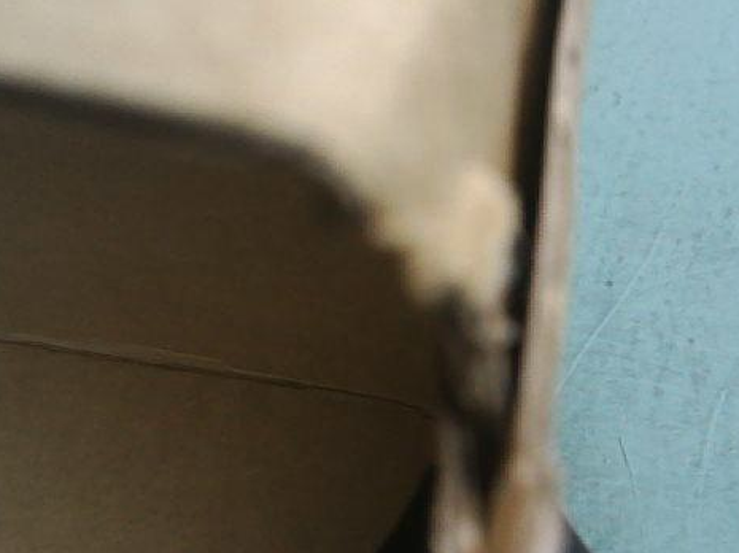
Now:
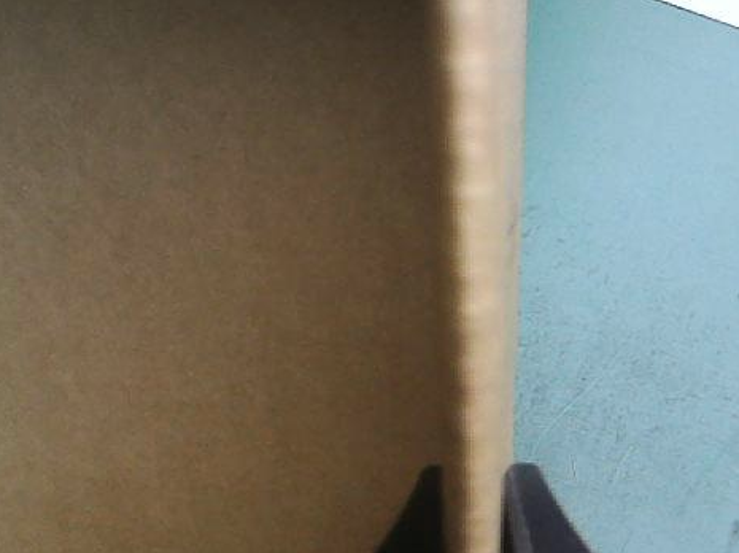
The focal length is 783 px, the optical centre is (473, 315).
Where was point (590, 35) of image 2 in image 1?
out of view
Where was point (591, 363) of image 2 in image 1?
[620, 251]
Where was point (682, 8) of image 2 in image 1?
out of view
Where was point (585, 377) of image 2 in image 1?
[613, 279]
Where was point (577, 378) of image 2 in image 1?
[599, 284]
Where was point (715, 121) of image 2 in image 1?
out of view
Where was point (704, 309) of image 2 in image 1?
out of view
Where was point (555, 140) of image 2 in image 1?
out of view
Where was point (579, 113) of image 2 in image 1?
out of view
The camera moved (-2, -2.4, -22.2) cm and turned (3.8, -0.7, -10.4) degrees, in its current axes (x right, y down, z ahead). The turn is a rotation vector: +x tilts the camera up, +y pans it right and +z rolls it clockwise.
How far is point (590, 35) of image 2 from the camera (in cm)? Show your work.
Match in image 1: out of view, so can't triangulate
Estimated depth ~ 58.7 cm
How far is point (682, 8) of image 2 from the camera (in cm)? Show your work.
Match in image 1: out of view, so can't triangulate
Estimated depth ~ 60.2 cm
